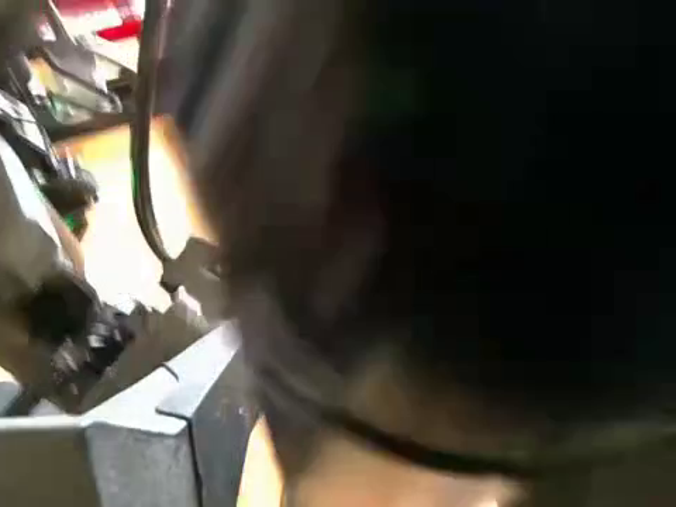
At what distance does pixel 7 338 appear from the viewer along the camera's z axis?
156mm

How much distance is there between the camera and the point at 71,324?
170 mm

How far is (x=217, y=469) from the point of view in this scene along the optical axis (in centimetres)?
7.0

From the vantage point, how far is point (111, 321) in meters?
0.180

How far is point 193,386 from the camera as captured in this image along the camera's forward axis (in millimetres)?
66

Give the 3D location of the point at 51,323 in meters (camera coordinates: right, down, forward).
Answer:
(-0.106, 0.026, 0.162)

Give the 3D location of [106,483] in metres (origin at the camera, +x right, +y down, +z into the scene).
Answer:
(-0.021, 0.021, 0.039)

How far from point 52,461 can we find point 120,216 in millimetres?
406

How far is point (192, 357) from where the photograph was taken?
77 mm

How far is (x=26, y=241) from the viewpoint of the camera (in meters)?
0.135

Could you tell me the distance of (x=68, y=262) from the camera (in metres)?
0.154

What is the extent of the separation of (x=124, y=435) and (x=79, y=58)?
50.8cm

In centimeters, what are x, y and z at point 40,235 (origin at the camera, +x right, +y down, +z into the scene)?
(-9.4, -0.6, 13.8)

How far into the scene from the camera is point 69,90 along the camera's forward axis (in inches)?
17.36
